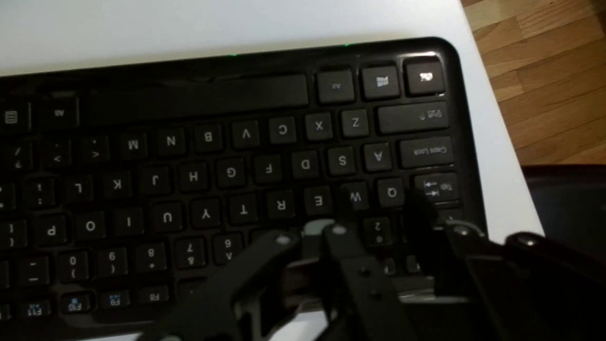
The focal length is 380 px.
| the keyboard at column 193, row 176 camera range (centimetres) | 19.4 |
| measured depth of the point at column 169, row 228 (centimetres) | 19.2 |
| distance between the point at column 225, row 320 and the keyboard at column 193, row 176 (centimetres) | 11.8 |
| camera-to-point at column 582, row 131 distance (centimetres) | 95.9 |
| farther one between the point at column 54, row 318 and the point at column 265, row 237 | point at column 54, row 318 |
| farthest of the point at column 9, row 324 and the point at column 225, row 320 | point at column 9, row 324 |
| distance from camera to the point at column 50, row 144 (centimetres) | 19.4 |
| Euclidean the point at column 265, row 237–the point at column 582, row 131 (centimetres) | 110.7 |
